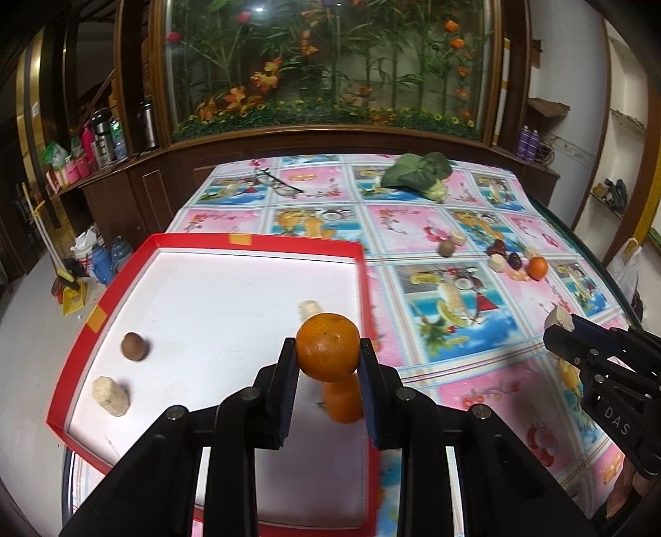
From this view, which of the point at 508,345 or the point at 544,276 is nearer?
the point at 508,345

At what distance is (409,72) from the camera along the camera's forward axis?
90.4 cm

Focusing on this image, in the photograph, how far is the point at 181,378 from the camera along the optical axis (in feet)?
0.526

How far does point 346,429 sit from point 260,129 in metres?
1.208

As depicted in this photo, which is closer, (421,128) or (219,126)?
(219,126)

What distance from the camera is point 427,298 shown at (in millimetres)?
240

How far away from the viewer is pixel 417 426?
0.062 meters

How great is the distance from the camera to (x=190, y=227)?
0.319 m

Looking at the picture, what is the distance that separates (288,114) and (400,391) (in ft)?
4.141

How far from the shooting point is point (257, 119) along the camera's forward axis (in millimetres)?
996

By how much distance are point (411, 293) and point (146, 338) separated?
0.256 meters

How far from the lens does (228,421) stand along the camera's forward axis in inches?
2.49

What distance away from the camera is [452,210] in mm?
389

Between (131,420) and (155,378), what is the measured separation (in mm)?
43

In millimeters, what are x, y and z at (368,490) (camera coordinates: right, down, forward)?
(24, 126, 112)

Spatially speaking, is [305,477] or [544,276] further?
[544,276]

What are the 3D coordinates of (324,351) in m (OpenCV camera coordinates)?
(-0.002, 0.031, 0.107)

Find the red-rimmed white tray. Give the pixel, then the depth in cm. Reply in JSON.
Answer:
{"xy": [255, 248], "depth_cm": 26.5}

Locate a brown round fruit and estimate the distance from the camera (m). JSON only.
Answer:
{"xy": [134, 347], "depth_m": 0.154}
